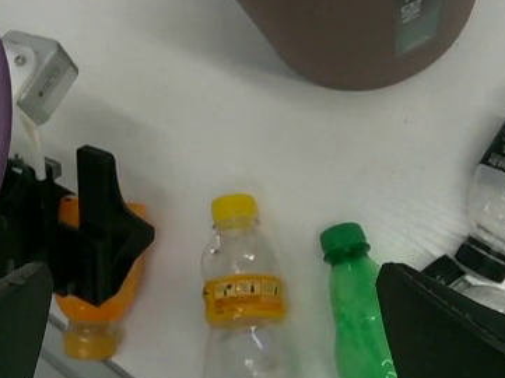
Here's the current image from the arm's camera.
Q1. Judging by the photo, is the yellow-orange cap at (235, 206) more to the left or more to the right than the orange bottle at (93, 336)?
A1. right

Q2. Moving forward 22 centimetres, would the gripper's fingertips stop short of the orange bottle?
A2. nope

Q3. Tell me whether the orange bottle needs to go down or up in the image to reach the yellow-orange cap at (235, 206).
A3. up

